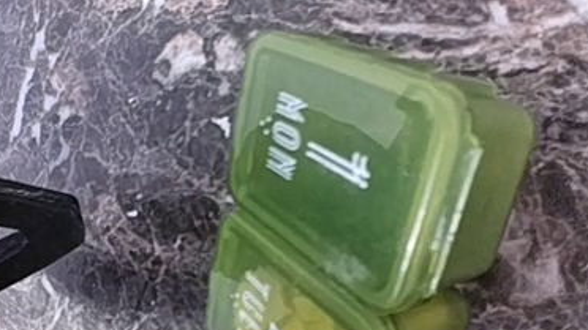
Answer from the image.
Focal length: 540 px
How long is the green pill box near column 383, row 166 from one end to the other?
Answer:
42 mm
Quick check: the green pill box near column 383, row 166 wider than 10 mm? Return a boolean.
Answer:
true
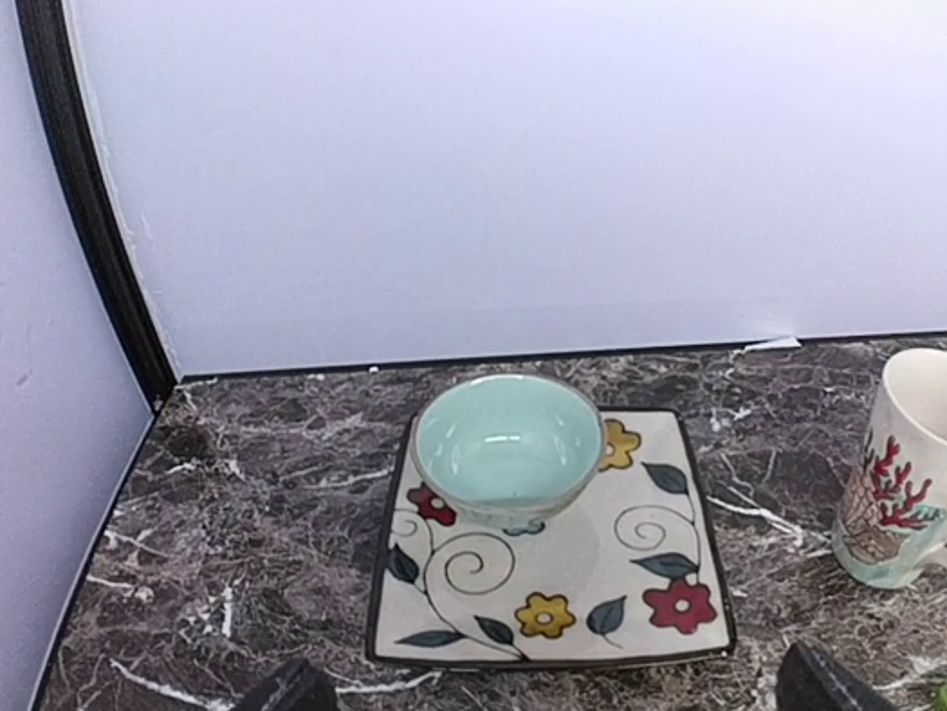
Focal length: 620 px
Quick check: the pale green bowl near column 509, row 446 wider than 260 mm? Return a boolean.
Answer:
false
